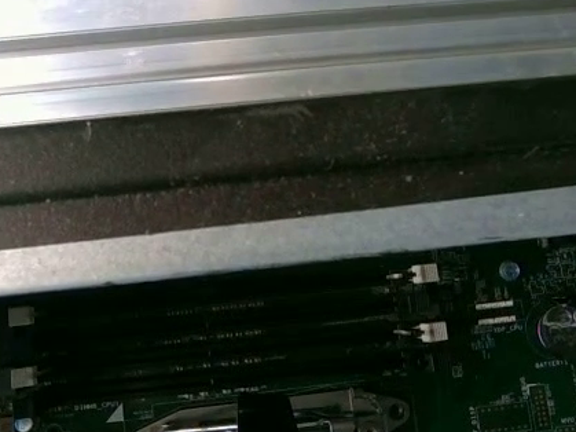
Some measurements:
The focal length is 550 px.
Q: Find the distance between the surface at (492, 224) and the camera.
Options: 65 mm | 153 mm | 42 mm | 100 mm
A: 65 mm
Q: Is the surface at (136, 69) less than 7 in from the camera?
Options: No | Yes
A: No
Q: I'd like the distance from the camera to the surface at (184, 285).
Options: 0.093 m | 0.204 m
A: 0.204 m
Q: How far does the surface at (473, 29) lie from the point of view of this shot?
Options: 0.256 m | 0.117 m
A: 0.256 m
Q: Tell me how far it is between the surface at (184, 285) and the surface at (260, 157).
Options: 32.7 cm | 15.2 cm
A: 15.2 cm
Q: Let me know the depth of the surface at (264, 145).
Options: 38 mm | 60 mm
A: 60 mm
